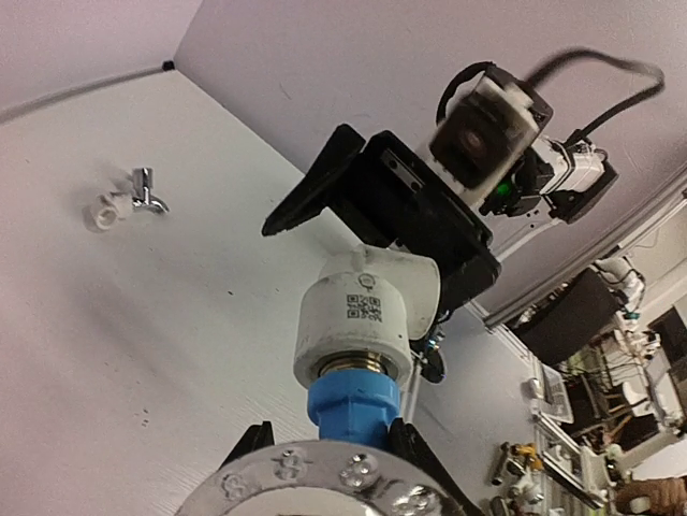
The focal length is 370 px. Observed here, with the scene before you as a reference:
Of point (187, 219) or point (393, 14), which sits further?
point (393, 14)

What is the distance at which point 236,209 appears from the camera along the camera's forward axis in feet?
1.982

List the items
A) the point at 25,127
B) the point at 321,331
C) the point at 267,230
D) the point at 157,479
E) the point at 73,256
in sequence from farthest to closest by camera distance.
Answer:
the point at 25,127 > the point at 73,256 > the point at 157,479 > the point at 267,230 > the point at 321,331

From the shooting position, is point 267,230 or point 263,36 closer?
point 267,230

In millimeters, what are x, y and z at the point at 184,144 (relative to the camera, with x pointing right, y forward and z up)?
(-276, 615, 197)

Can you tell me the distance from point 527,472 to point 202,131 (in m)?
0.957

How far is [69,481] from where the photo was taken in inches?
9.23

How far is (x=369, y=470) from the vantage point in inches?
2.61

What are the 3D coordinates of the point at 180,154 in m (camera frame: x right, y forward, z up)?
(-0.272, 0.595, 0.172)

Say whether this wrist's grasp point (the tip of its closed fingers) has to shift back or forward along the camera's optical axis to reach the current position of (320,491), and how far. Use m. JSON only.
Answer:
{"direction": "back", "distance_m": 0.032}

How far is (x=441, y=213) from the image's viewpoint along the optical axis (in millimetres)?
206

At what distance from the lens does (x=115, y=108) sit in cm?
55.4

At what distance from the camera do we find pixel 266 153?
0.758 meters

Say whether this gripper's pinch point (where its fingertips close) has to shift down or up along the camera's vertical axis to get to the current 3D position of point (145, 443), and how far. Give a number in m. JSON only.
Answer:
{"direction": "down", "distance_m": 0.146}

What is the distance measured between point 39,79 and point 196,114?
33.8 centimetres

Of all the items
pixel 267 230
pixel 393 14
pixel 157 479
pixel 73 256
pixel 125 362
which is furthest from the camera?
pixel 393 14

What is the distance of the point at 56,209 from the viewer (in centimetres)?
38.5

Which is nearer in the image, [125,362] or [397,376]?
[397,376]

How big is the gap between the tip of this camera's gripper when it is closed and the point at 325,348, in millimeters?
26

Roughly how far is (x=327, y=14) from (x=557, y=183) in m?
0.547

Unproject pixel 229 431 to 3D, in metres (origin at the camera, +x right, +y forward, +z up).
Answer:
(-0.121, 0.375, -0.207)

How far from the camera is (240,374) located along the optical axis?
43.1 centimetres

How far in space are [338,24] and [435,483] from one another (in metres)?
0.761

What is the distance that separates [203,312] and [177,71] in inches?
24.63

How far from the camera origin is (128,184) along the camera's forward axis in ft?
1.590

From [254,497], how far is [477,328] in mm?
884

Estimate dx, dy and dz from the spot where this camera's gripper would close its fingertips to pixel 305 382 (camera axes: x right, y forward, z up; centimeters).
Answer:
(-0.9, 1.4, 1.2)
